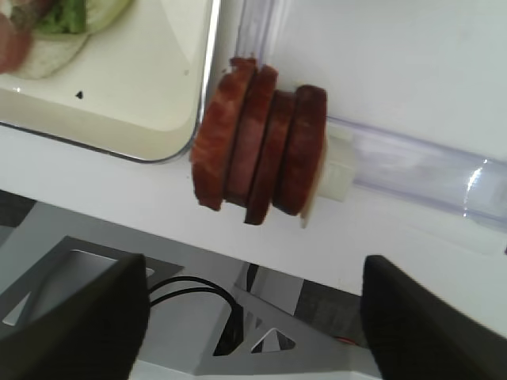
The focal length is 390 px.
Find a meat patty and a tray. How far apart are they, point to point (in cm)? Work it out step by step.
Meat patty: pixel (210, 156), depth ≈ 14.0 cm
Tray: pixel (139, 73), depth ≈ 20.8 cm
Difference in the image plane ≈ 6.6 cm
Depth difference = 20.8 - 14.0 = 6.8 cm
Distance = sqrt(difference in the image plane^2 + depth difference^2) = sqrt(6.6^2 + 6.8^2) = 9.5 cm
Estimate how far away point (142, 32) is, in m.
0.199
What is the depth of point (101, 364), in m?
0.089
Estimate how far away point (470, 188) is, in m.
0.207
